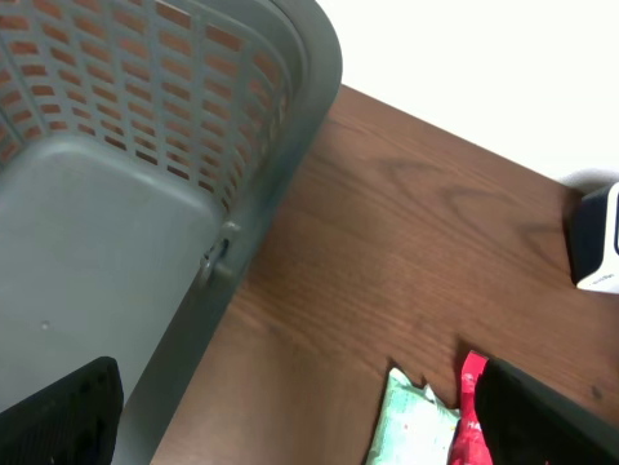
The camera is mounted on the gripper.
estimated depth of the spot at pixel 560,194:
60 centimeters
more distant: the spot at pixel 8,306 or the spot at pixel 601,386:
the spot at pixel 601,386
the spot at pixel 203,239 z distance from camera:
45 centimeters
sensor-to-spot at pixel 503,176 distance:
58 centimeters
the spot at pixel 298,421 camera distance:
41 centimeters
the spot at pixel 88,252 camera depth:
42 centimeters
